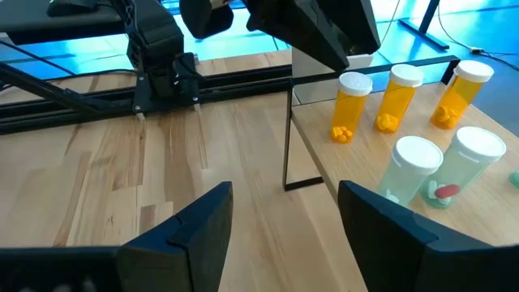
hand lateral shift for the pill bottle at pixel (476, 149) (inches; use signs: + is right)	5
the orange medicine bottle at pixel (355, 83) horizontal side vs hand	right
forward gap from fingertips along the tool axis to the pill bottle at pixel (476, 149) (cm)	6
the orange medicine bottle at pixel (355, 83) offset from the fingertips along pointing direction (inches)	5
